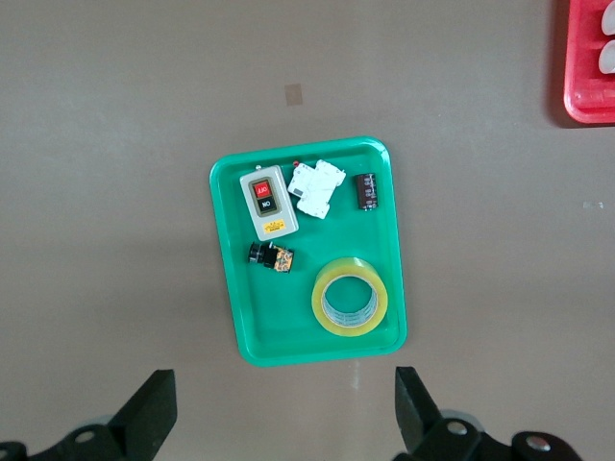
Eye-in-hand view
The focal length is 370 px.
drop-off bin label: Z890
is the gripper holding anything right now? no, nothing
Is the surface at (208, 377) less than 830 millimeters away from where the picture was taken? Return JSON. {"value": true}
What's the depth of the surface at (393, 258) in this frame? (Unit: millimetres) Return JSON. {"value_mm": 552}
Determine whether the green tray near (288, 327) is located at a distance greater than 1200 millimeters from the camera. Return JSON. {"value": false}
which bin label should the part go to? Z890
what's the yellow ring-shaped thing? a roll of tape
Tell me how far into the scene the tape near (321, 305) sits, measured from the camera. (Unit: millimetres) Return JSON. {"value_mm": 541}
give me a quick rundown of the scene A green tray sits on a plain grey-brown surface with a roll of yellow tape, a switch box with red and black buttons, a white plastic part and a couple of small dark components in it. Part of a red tray with white items shows at the top right. Two black gripper fingers are visible along the bottom edge.
